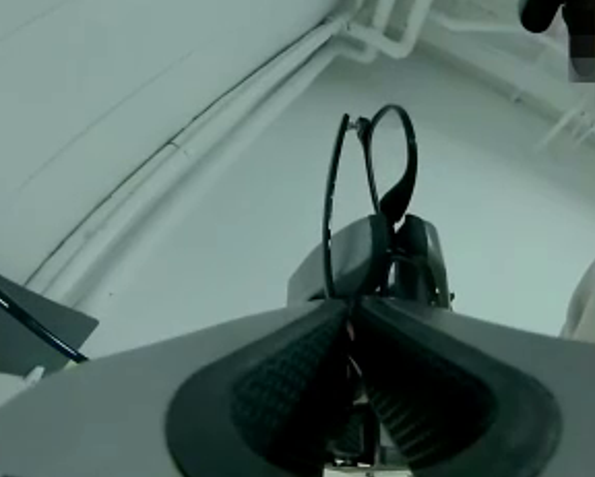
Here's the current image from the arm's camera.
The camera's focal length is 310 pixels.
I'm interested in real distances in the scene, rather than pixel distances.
spatial distance the point at (525, 162) to the point at (149, 325): 2.05 meters
the point at (197, 215) camera range: 1.18 meters
the point at (197, 215) → the point at (550, 232) length: 1.76 meters
lens-to-point at (550, 232) distance: 1.40 meters
estimated depth of the point at (519, 180): 1.49 meters
depth to the point at (149, 325): 1.04 meters
the point at (224, 182) vs the point at (525, 162) closest: The point at (224, 182)
direct distance the point at (224, 182)–the point at (519, 180): 1.58 meters
